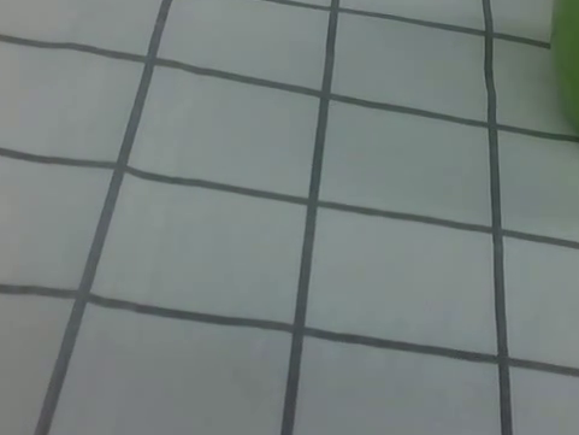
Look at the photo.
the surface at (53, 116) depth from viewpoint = 28.1 centimeters.
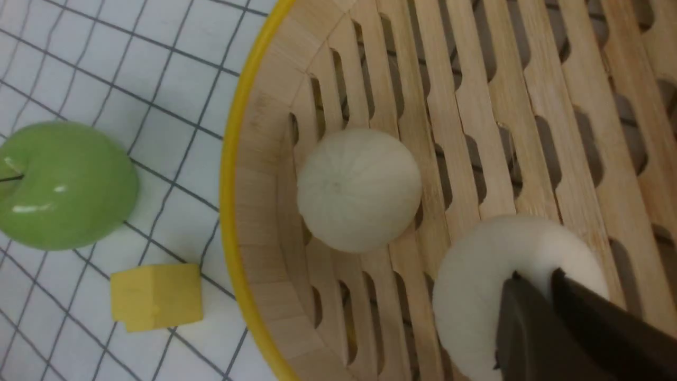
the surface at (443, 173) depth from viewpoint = 21.7 centimeters.
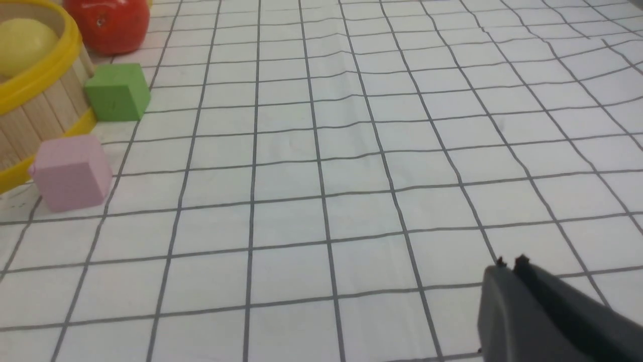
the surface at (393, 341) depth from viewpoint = 23.1 centimeters.
